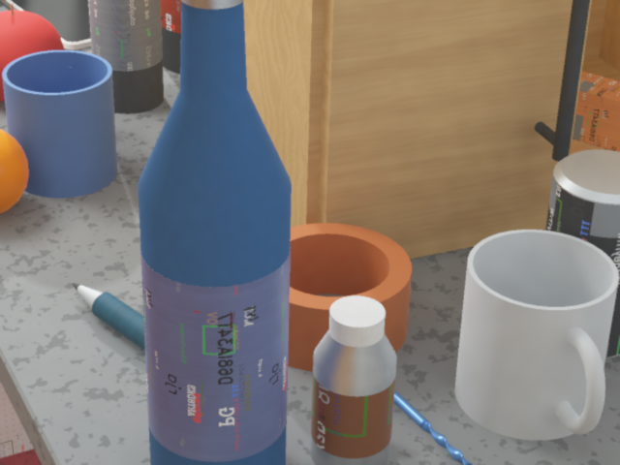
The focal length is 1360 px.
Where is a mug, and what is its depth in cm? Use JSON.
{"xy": [533, 344], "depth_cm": 76.5}
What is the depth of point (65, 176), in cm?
102.3
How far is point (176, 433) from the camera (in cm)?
71.3
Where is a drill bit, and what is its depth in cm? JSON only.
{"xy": [428, 427], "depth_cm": 80.0}
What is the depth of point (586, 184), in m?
0.817
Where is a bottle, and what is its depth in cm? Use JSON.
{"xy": [353, 387], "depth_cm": 73.3}
